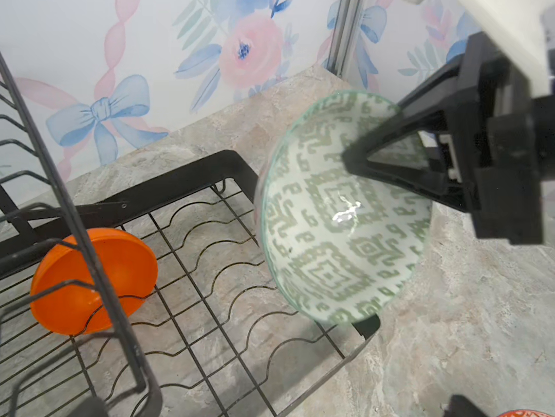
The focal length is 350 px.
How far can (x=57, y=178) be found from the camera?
0.176 metres

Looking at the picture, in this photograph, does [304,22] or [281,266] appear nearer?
[281,266]

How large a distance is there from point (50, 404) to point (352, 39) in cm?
75.9

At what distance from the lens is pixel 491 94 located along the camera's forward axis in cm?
16.3

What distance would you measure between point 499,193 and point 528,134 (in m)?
0.028

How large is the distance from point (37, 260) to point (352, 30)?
2.225 feet

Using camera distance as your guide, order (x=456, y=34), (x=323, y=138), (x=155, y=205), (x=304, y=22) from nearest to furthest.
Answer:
(x=323, y=138)
(x=155, y=205)
(x=456, y=34)
(x=304, y=22)

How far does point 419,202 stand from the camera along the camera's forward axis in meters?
0.222

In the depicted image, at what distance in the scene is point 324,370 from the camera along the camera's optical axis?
0.374m

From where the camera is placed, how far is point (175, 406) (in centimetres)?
33.7

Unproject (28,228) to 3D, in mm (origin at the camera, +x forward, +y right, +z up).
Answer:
(349, -254, -19)

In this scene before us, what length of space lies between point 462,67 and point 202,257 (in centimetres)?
34.5

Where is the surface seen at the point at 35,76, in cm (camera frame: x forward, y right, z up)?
(40.1, -28.1, 14.3)

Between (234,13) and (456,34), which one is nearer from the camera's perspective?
(234,13)

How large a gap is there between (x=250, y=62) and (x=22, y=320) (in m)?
0.492

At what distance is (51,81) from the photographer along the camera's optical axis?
1.360ft

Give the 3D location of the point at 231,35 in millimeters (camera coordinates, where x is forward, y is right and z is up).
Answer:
(561, -75, 260)

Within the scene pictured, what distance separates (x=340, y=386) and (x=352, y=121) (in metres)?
0.277

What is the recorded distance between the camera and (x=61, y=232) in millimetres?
377

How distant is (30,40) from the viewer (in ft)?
1.242

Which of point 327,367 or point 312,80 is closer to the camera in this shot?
point 327,367

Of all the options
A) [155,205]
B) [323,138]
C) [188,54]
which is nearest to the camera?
[323,138]

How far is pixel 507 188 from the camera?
14.8 cm
